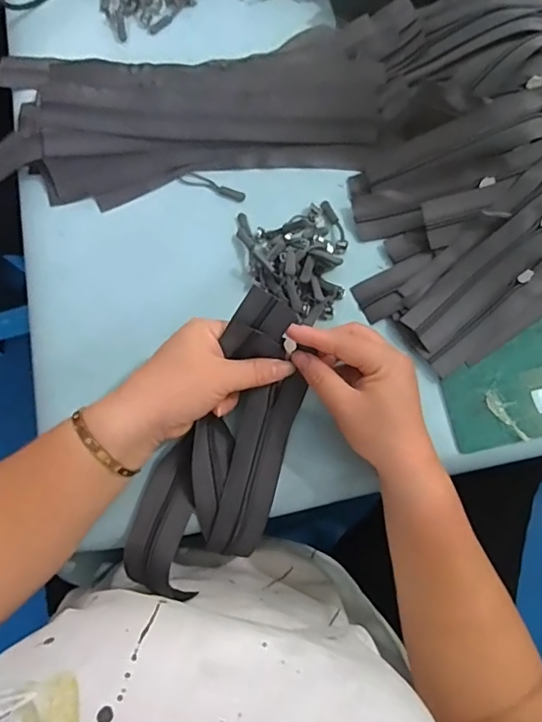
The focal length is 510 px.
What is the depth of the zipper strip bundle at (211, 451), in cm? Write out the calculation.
Opposite edges: (294, 311), (153, 594)
Actual span ≈ 24.1 cm
Apparent span = √((294 − 153)² + (594 − 311)²) = 316 px
Depth = focal length × actual span ÷ apparent span = 510 × 24.1 ÷ 316 = 38.9 cm
